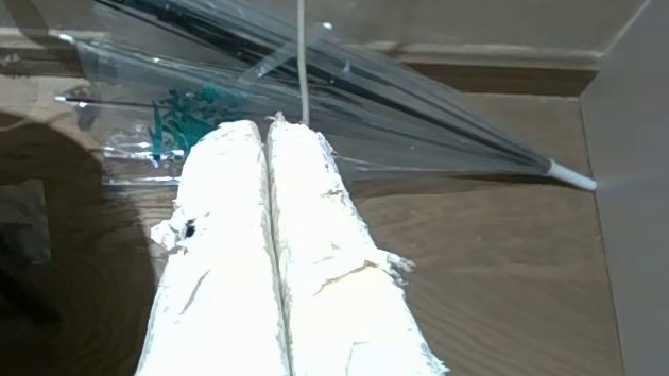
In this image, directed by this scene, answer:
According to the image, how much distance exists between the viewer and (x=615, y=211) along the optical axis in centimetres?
80.5

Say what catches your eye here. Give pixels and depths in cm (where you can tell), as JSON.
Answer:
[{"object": "wooden floor", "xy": [498, 298], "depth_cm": 78.3}, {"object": "folded clear umbrella", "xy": [264, 66]}]

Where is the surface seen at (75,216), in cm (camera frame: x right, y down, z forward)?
(-29.0, 3.3, 72.8)

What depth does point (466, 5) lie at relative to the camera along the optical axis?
75.2 cm

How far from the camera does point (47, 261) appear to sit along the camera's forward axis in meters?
0.704

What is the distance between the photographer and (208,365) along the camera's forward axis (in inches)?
2.95

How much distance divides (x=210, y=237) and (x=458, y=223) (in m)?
0.733

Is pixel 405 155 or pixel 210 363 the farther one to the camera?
pixel 405 155

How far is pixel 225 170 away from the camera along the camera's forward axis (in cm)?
10.3

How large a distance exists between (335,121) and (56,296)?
355 mm

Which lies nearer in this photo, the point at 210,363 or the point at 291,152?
the point at 210,363

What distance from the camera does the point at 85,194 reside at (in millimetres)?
738

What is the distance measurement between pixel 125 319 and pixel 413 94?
1.270ft

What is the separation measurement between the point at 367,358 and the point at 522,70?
81.8cm

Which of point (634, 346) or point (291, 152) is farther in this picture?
point (634, 346)

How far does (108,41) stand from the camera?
0.688 metres

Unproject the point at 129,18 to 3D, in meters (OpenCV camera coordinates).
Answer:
(-0.207, -0.170, 0.661)

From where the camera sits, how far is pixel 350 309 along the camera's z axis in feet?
0.278
